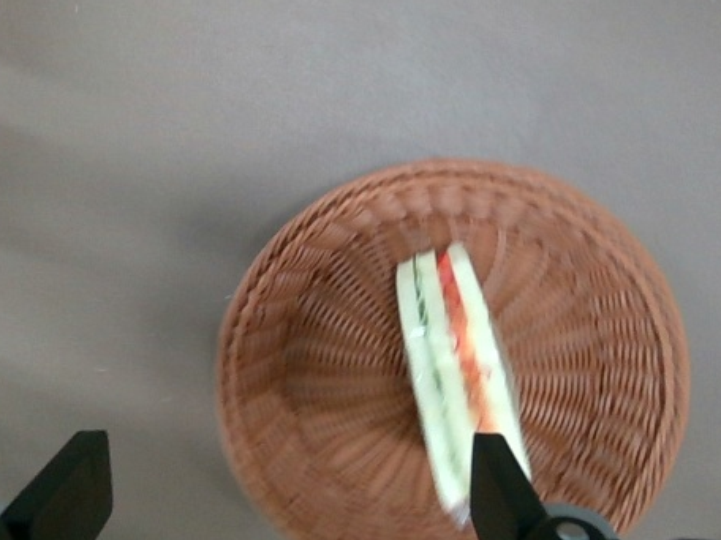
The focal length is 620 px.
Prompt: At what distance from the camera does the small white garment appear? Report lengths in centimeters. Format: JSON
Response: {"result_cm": null}

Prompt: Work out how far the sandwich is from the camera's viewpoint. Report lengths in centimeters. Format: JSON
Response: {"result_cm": 34.6}

